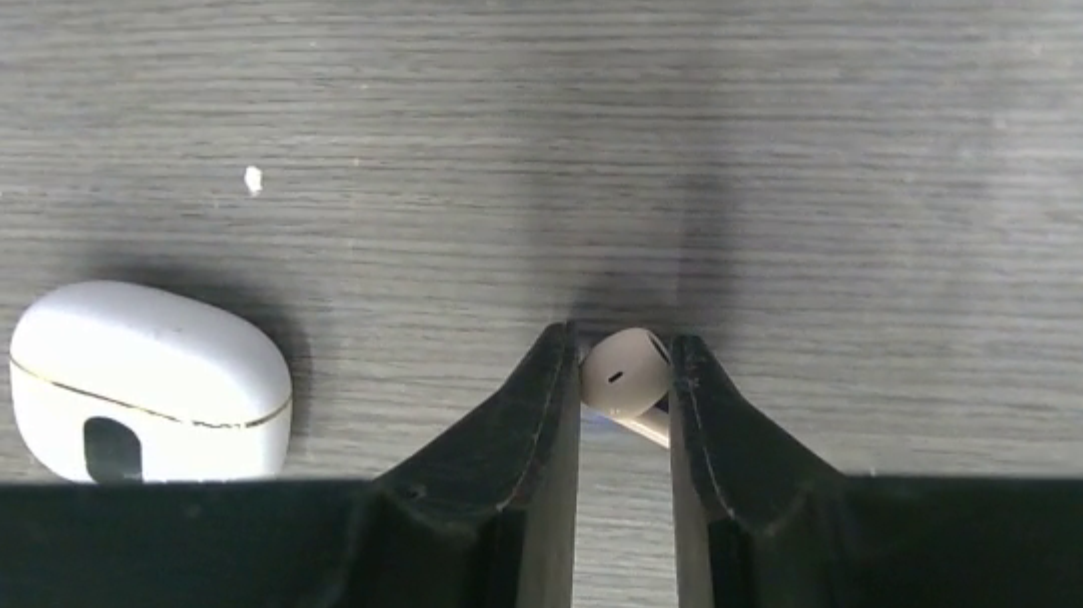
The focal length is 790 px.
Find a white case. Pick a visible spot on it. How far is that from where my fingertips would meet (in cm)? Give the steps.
Where the fingertips would meet: pixel (624, 357), depth ≈ 14.9 cm
White case: pixel (149, 385), depth ≈ 14.3 cm
Forward = object depth - fingertip depth = 14.3 - 14.9 = -0.6 cm
Right of the fingertips ≈ -8.7 cm
Down from the fingertips ≈ 0.4 cm
Straight-line distance = √(forward² + right² + down²) = √((-0.6)² + (-8.7)² + 0.4²) = 8.7 cm
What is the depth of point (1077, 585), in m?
0.031
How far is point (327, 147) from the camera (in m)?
0.145
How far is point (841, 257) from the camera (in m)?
0.140
